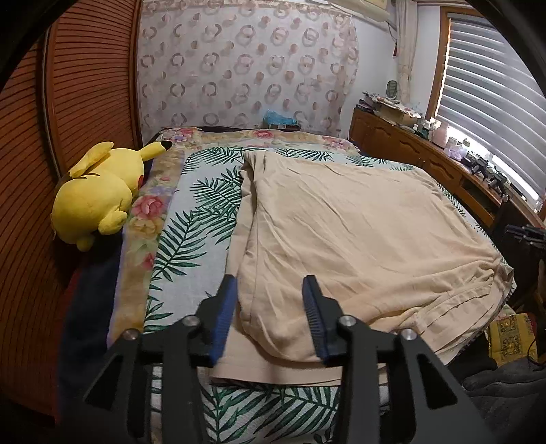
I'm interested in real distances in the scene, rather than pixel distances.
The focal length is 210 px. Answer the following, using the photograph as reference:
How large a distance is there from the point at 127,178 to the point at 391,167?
29.24 inches

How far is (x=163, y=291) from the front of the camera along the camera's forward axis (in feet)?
0.558

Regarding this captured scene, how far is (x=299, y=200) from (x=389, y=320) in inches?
7.50

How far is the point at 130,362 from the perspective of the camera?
4.8 centimetres

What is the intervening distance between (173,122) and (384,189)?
6.710ft

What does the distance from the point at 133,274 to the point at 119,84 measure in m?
0.927

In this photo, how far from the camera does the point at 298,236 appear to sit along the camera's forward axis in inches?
9.21

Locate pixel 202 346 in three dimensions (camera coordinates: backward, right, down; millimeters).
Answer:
(-66, -25, 44)

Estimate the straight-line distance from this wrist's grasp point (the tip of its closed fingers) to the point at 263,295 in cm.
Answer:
4.6

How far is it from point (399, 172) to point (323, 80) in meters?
1.891

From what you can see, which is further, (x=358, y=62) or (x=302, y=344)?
(x=358, y=62)

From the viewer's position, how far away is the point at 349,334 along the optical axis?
0.224ft

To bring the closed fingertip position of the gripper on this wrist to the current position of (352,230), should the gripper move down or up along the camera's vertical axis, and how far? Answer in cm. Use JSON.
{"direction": "up", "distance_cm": 3.0}

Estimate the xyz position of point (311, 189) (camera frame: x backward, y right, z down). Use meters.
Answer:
(-0.311, 0.060, -0.057)

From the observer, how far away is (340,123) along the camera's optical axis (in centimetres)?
210.3

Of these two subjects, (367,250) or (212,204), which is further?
(212,204)

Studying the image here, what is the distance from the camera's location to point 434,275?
0.197 m

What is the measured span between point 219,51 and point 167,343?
2.148 meters

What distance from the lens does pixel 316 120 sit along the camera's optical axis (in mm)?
2000

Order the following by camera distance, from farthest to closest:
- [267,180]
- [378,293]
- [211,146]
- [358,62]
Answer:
[358,62]
[211,146]
[267,180]
[378,293]

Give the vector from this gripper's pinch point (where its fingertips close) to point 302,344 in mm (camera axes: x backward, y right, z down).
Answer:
(-8, 23, 53)

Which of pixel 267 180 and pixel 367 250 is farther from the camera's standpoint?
pixel 267 180

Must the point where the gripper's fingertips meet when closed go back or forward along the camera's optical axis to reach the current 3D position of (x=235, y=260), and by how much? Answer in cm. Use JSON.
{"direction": "forward", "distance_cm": 7.3}

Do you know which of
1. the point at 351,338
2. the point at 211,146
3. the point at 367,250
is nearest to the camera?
the point at 351,338

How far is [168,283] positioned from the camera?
0.177 m

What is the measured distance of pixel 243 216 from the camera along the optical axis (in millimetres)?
248

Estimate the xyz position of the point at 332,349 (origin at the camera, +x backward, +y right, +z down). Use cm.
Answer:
(-6.5, 2.2, 4.5)
